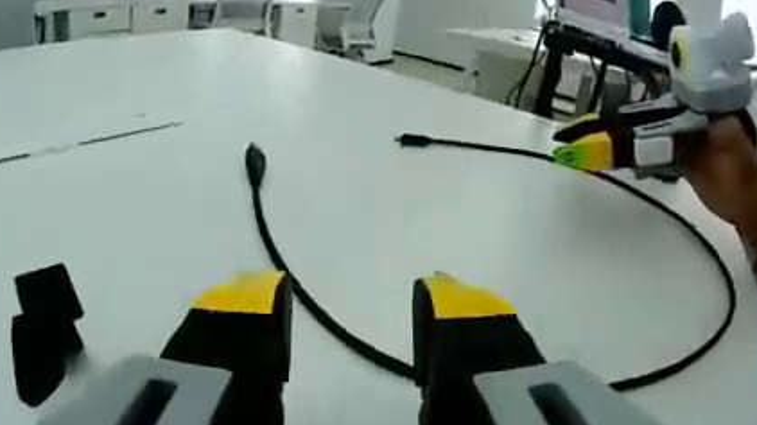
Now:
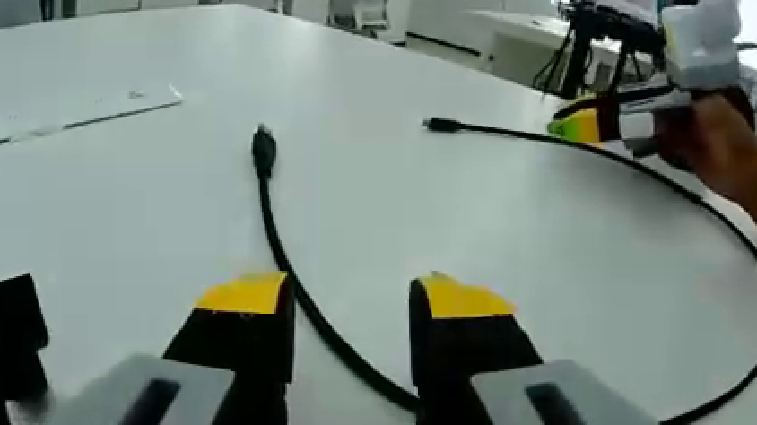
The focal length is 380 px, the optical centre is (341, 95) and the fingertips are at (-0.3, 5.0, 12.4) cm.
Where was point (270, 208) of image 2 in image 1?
[263, 215]
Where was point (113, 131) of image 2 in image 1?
[120, 149]
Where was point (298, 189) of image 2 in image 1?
[289, 199]
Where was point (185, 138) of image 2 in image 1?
[185, 157]
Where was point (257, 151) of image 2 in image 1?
[249, 165]
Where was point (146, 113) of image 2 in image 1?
[151, 133]
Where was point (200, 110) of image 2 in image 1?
[197, 130]
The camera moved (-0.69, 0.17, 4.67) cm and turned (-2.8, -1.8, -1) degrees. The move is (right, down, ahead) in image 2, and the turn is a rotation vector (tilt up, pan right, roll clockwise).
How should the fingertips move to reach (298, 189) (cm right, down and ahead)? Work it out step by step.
Match in image 1: (289, 199)
Lens distortion: too large to triangulate
Depth by eye ≈ 23.7 cm
Right of the camera = (x - centre x) * depth / focal length = (298 - 341) * 23.7 / 380 = -2.7 cm
Down from the camera = (y - centre y) * depth / focal length = (189 - 95) * 23.7 / 380 = 5.9 cm
From the fingertips = (right, down, depth) - fingertips = (-2.7, 5.9, 23.7) - (-0.3, 5.0, 12.4) = (-2.4, 0.9, 11.3) cm
Would closing now pinch that exact spot? no
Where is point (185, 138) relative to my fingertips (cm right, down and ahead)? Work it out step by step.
Match in image 1: (185, 157)
Lens distortion: too large to triangulate
Depth by eye ≈ 27.8 cm
Right of the camera ≈ -12.1 cm
Down from the camera ≈ 3.4 cm
From the fingertips = (right, down, depth) - fingertips = (-12.1, 3.4, 27.8) - (-0.3, 5.0, 12.4) = (-11.8, -1.6, 15.4) cm
Would closing now pinch that exact spot? no
